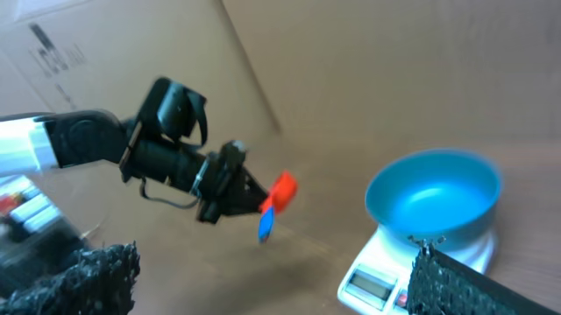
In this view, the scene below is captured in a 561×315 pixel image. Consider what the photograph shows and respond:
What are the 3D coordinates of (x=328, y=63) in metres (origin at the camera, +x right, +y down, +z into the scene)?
(0.133, -0.246, 0.754)

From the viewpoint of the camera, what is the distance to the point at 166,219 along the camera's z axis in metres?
0.946

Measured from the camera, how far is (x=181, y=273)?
0.654 meters

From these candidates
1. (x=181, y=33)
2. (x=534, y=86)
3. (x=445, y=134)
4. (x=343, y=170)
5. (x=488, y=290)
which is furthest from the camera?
(x=181, y=33)

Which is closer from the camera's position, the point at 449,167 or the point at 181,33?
the point at 449,167

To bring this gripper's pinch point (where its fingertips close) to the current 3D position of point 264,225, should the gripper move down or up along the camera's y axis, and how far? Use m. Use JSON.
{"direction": "down", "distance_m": 0.056}

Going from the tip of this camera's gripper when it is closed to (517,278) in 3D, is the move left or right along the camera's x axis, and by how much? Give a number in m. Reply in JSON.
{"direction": "right", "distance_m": 0.287}

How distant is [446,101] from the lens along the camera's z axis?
582mm

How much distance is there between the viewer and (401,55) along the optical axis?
0.596 m

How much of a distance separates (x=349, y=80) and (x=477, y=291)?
0.723 metres

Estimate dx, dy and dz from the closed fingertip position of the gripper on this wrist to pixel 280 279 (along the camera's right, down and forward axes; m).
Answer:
(0.005, 0.186, 0.412)

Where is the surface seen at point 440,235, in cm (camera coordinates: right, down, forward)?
(18.6, 9.2, 32.4)

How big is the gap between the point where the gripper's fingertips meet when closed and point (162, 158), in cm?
29.0

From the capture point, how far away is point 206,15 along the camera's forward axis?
96.7cm

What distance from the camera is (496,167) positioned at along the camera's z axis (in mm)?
496

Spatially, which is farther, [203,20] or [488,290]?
[203,20]

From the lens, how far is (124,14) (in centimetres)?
85.4

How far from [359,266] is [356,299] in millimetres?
51

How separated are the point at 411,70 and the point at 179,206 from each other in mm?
786

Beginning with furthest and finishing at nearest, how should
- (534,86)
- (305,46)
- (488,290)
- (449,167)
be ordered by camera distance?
(305,46) → (534,86) → (449,167) → (488,290)

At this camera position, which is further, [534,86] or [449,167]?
[534,86]

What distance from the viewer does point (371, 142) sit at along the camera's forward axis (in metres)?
0.771

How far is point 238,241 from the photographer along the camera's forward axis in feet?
2.161

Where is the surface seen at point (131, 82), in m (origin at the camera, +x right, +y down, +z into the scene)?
(-0.455, -0.229, 0.881)

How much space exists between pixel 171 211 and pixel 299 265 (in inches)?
24.60

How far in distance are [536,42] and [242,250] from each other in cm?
63.9

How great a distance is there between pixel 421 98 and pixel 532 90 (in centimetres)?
18.8
